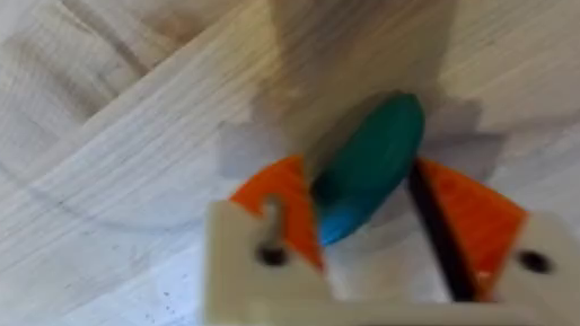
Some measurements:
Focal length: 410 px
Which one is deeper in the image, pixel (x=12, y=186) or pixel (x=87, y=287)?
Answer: pixel (x=87, y=287)
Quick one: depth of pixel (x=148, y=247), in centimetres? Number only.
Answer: 23.5
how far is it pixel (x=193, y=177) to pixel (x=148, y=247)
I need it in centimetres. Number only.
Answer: 5.9
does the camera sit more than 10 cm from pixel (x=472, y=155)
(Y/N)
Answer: Y
